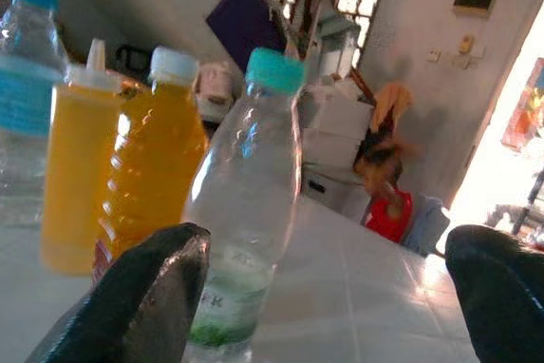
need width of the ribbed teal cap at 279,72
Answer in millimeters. 17 millimeters.
